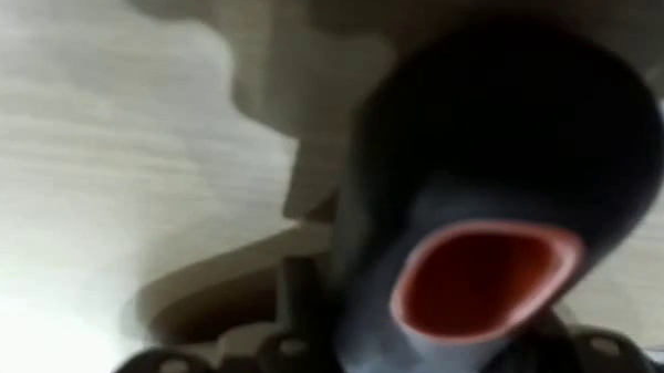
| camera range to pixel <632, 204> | 3.7 inches |
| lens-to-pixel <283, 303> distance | 5.8 inches |
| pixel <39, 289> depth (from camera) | 8.8 inches |
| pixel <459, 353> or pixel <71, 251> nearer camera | Pixel <459, 353> |
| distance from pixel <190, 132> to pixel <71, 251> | 3.0 inches |
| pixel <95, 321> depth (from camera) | 10.1 inches |
